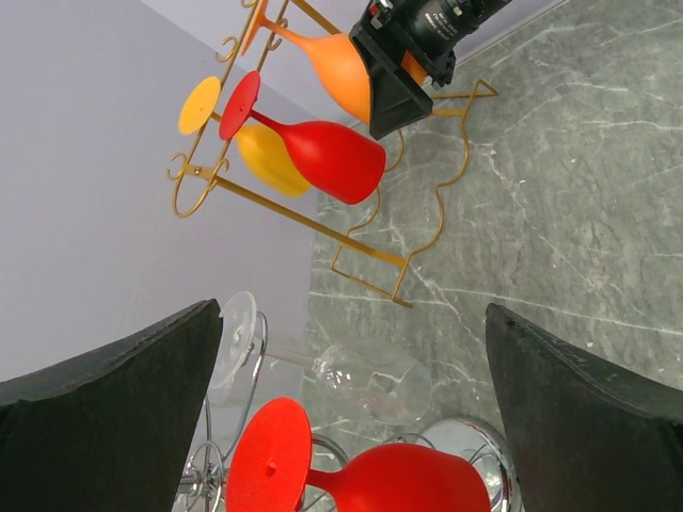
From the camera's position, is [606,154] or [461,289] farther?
[461,289]

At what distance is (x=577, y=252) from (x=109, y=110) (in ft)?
2.178

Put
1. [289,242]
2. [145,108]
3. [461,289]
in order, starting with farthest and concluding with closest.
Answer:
[289,242], [145,108], [461,289]

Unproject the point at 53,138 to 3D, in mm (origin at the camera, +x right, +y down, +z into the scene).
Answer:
(-379, -156, 629)

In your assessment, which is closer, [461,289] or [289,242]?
[461,289]

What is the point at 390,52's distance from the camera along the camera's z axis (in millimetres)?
396

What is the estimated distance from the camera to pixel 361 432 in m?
0.655

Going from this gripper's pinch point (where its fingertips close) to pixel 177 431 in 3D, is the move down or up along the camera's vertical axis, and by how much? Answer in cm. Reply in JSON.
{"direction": "down", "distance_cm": 2.7}

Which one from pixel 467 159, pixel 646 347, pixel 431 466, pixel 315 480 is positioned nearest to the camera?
pixel 315 480

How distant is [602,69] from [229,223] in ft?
1.925

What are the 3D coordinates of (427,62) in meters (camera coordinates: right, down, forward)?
(0.078, -0.174, 0.410)

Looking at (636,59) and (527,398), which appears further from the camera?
(636,59)

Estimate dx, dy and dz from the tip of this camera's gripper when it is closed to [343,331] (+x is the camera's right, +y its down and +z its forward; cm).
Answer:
(0.1, 10.4, 60.3)

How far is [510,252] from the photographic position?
569 mm

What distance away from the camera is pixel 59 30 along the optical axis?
666 millimetres

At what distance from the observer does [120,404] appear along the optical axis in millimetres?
93

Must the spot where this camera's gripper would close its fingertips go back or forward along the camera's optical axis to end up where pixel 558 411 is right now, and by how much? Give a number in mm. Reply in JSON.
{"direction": "back", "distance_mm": 60}

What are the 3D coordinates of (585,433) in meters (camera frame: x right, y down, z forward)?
(0.043, 0.031, 0.078)

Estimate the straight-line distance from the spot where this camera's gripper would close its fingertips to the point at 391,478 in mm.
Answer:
190

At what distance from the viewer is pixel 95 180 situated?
65.1 cm

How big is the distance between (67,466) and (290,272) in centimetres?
76.8

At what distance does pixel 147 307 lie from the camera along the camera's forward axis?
659 mm

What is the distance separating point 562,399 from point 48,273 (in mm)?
643

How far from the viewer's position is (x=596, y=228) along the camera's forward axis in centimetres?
49.6

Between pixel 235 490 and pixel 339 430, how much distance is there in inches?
17.50

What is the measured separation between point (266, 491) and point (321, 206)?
2.310 feet

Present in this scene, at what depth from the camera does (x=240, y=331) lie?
327 millimetres
